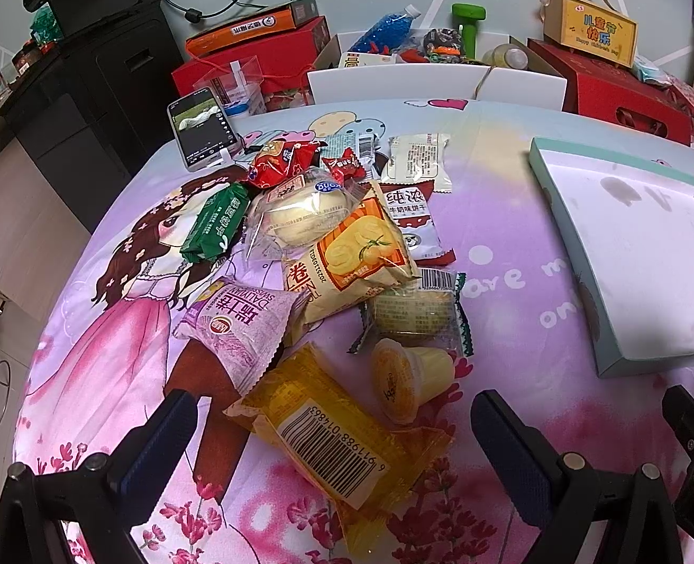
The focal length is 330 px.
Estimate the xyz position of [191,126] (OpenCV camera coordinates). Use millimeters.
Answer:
(-218, -225, 387)

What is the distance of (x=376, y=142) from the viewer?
337 millimetres

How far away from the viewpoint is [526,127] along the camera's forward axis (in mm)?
330

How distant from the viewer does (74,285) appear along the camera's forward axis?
0.287 metres

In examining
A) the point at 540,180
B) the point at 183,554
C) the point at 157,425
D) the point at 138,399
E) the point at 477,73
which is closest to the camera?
the point at 157,425

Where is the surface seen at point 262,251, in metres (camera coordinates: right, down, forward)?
(-0.068, -0.025, 0.255)

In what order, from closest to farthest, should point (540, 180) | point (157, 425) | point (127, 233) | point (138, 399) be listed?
point (157, 425), point (138, 399), point (540, 180), point (127, 233)

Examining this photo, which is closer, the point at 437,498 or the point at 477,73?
the point at 437,498

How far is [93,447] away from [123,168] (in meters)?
0.526

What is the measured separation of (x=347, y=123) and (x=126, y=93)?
18.18 inches

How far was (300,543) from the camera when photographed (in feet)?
0.443

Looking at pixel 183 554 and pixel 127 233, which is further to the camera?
pixel 127 233

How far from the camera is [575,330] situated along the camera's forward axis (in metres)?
0.182

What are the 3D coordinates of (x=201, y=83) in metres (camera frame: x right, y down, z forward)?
(-0.247, -0.353, 0.451)

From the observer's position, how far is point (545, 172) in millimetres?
242

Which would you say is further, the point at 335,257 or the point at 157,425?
the point at 335,257

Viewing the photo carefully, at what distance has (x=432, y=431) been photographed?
150mm

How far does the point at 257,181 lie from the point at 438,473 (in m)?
0.264

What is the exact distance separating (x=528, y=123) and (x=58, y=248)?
1.038 m

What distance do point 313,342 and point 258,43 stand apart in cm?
57.6

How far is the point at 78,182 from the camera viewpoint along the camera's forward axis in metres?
0.528

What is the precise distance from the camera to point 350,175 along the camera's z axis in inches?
10.58

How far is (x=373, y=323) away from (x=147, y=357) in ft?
0.594
